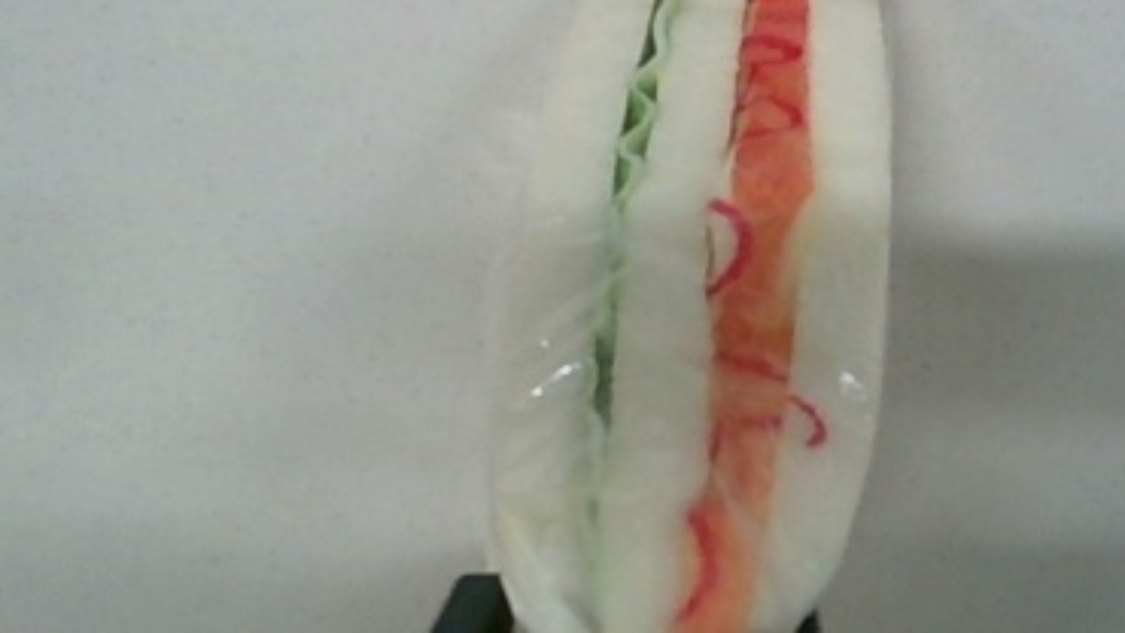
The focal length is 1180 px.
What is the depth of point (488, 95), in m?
0.205
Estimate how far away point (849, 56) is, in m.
0.163
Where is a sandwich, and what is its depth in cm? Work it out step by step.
Pixel: (694, 278)
Edges: (492, 447), (868, 464)
Apparent size = √((868 - 492)² + (464 - 447)²) = 376 px
True size ≈ 4.5 cm
Depth = focal length · true size / apparent size = 1180 · 4.5 / 376 = 14.1 cm
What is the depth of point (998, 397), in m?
0.213
